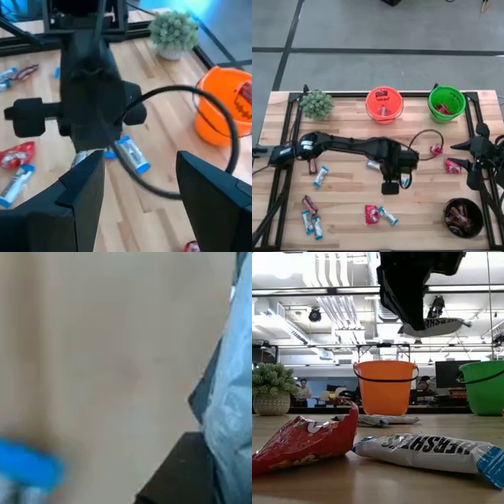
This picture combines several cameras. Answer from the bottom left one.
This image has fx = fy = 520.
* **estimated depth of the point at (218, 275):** 21.7 cm
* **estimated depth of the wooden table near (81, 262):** 21.5 cm
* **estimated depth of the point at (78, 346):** 22.1 cm
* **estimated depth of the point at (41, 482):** 22.0 cm
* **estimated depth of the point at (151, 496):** 7.8 cm
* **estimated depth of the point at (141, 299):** 21.9 cm
